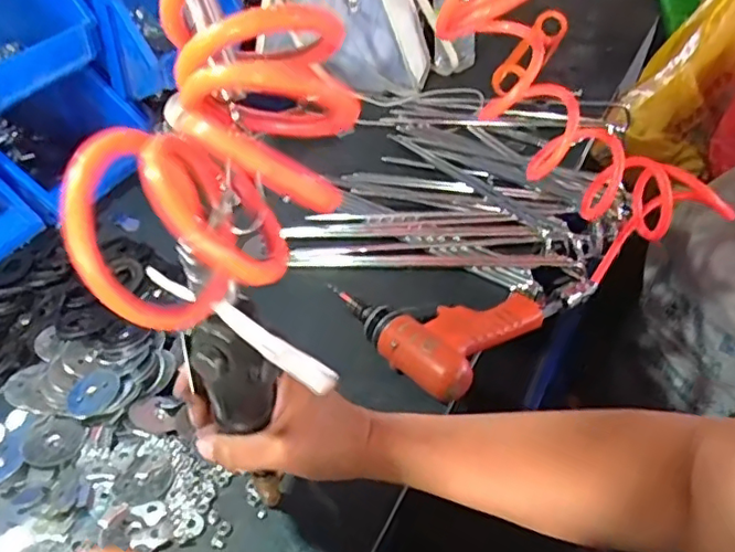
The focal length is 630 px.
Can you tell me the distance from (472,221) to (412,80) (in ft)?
1.232

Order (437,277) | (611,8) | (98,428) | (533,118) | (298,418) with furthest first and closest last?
1. (611,8)
2. (533,118)
3. (437,277)
4. (98,428)
5. (298,418)

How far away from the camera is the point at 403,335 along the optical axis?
53.5 centimetres

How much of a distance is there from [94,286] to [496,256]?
0.490 m

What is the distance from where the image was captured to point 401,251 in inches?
27.02

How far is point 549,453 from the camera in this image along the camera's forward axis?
1.262 feet

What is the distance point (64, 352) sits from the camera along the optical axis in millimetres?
573

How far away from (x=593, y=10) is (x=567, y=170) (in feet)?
1.912

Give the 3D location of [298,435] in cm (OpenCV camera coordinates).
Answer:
(-4.1, 9.4, 37.1)

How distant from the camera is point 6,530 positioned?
0.458m

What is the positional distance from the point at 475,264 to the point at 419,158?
0.227 metres

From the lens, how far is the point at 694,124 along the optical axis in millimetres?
1036

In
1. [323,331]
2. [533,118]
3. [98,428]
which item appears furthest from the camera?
[533,118]

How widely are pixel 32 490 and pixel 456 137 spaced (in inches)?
24.82

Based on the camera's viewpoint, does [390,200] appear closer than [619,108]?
Yes

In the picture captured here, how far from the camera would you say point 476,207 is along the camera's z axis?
72.0 cm

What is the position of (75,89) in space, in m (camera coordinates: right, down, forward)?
(-0.425, -0.271, 0.918)

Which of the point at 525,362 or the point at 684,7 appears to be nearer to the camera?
the point at 525,362

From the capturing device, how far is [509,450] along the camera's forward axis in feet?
1.271

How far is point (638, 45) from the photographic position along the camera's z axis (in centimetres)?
117.4

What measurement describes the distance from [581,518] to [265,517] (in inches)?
8.69

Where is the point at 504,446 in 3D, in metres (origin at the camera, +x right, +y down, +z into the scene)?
(0.085, 0.105, 0.388)

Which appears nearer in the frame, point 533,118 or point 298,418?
point 298,418
